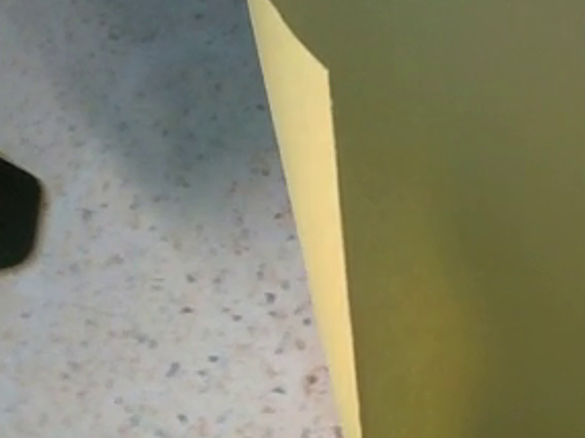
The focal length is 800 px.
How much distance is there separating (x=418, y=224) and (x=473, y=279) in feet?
0.05

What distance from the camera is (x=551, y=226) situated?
122mm

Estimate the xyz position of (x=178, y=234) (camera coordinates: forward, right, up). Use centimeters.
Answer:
(20.5, -2.8, -0.4)

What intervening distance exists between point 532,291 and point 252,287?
0.07 metres

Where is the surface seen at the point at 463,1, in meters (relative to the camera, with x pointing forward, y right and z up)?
(0.147, 0.032, 0.040)

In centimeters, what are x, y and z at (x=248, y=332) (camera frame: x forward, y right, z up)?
(17.3, -0.9, -2.5)

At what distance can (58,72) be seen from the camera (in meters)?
0.29

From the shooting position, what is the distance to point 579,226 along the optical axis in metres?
0.12

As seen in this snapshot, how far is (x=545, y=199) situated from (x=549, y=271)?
0.039 ft

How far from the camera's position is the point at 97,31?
0.905 feet

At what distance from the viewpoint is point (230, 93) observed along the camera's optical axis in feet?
0.67

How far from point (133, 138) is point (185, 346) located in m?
0.07

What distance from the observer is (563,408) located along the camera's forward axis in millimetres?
112

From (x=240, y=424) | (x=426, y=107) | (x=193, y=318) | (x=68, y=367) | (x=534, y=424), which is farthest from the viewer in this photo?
(x=68, y=367)

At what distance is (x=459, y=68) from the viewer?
14.2 cm

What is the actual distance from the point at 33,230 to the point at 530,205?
8.2cm

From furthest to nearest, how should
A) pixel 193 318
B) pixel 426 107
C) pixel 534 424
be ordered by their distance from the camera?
pixel 193 318
pixel 426 107
pixel 534 424

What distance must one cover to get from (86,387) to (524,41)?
0.15 m

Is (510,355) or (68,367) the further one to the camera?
(68,367)

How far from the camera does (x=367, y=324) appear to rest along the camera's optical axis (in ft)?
0.44

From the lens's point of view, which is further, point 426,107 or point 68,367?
point 68,367

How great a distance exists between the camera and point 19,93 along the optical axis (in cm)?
31.4

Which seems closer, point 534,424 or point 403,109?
point 534,424
